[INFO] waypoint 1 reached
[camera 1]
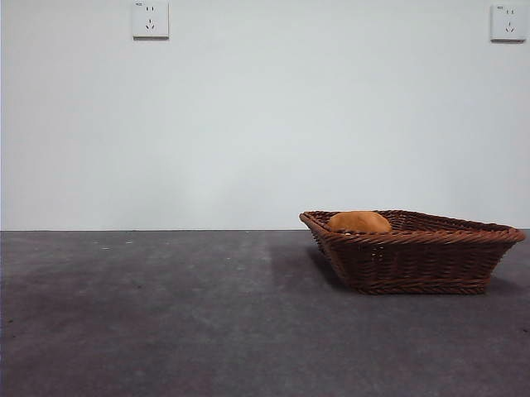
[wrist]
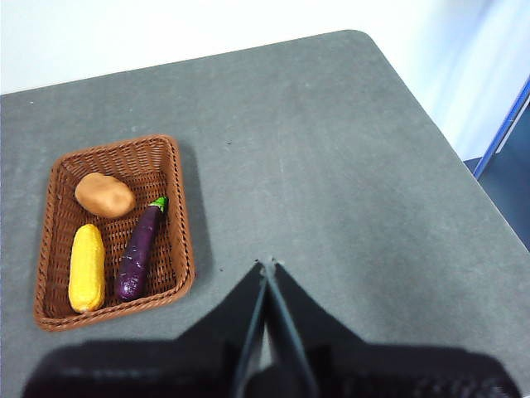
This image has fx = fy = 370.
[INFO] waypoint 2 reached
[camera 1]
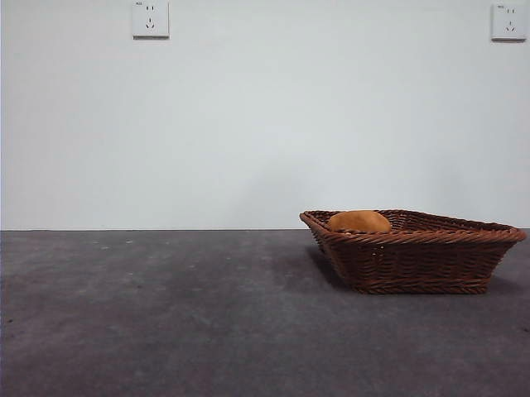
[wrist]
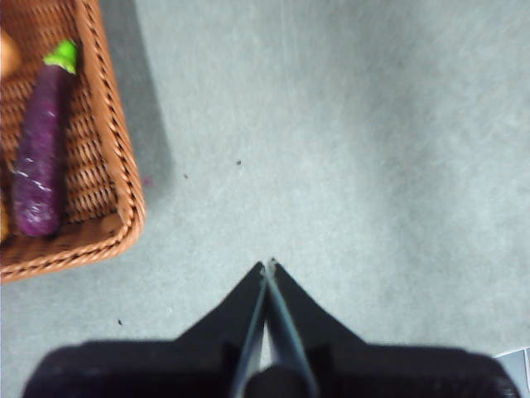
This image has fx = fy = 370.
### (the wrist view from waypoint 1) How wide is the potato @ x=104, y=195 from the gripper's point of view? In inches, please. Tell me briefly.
Just about 2.3 inches.

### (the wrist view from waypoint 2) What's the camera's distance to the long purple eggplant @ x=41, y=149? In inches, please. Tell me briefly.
Roughly 11.6 inches from the viewpoint.

